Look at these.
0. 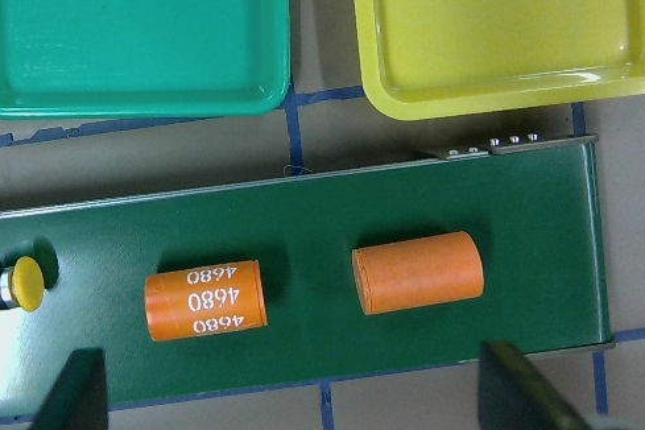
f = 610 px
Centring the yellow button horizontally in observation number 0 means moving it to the right.
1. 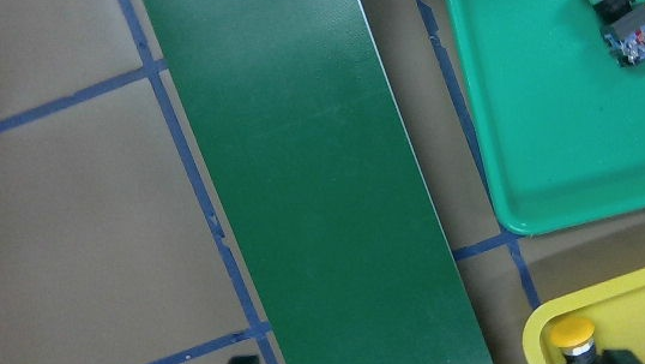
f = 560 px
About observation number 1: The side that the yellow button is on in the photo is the right.
